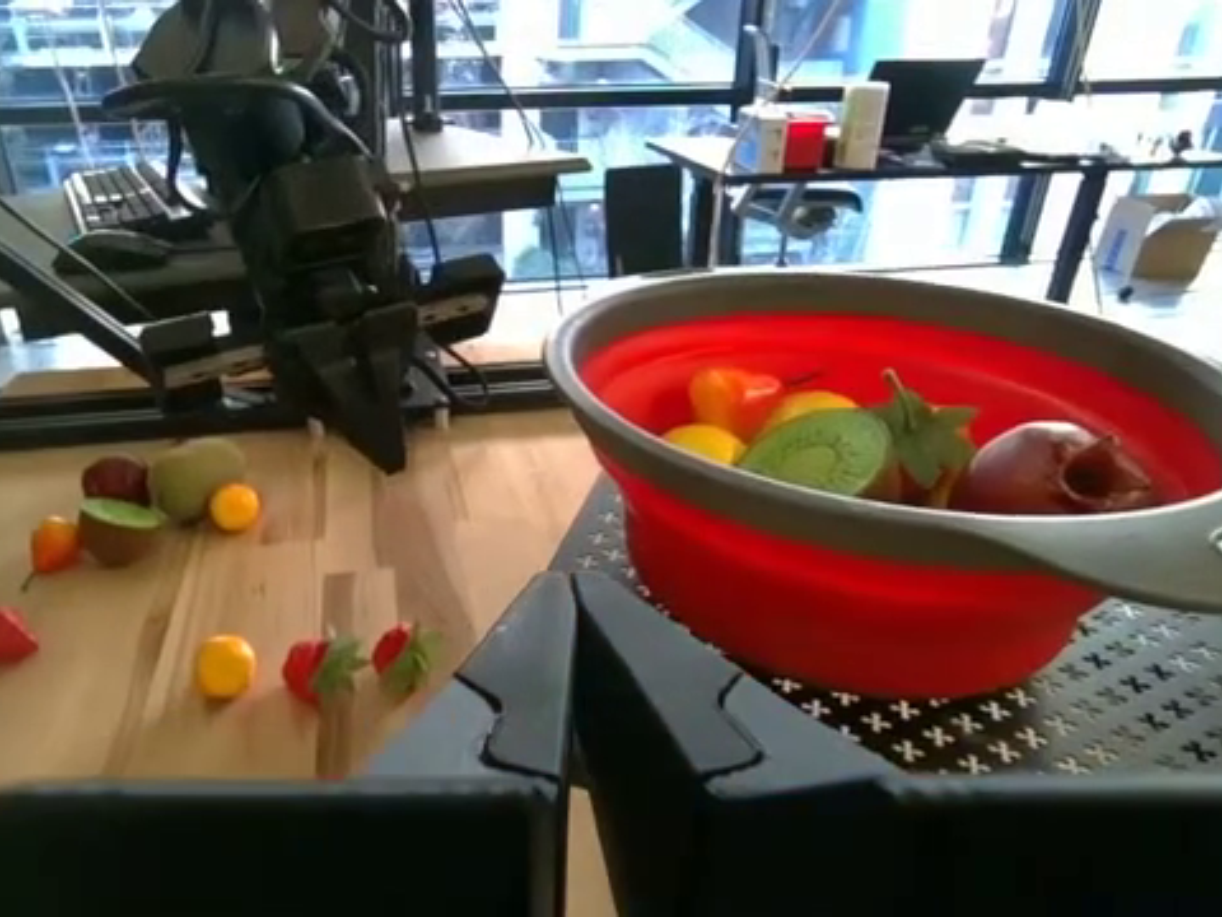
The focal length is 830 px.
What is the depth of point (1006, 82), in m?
3.683
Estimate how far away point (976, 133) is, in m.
2.583
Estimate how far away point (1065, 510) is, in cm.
19.9
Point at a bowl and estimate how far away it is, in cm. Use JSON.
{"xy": [879, 599], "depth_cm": 19.2}
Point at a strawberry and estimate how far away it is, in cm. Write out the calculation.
Pixel: (324, 663)
Edges: (286, 686), (360, 646)
Size in pixels = √((360 - 286)² + (686 - 646)²) = 84 px
Real size ≈ 4.2 cm
Distance from the camera = focal length × real size / size in pixels = 830 × 4.2 / 84 = 41.5 cm
